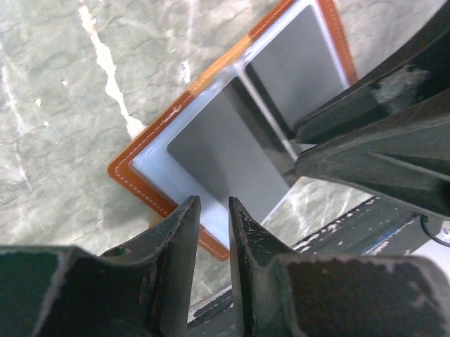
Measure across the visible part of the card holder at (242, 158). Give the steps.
True size ≈ 15.6 cm
Opposite edges: (163, 216), (342, 30)
Size in the image = √((342 − 163)² + (216 − 30)²) = 258 px
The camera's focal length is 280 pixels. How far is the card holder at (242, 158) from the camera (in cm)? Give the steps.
Distance from the camera = focal length × true size ÷ size in the image = 280 × 15.6 ÷ 258 = 16.9 cm
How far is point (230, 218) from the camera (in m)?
0.12
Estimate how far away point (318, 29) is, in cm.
15.7
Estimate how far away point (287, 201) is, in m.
0.21
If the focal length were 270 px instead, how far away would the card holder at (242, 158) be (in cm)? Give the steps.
Distance from the camera = focal length × true size ÷ size in the image = 270 × 15.6 ÷ 258 = 16.3 cm
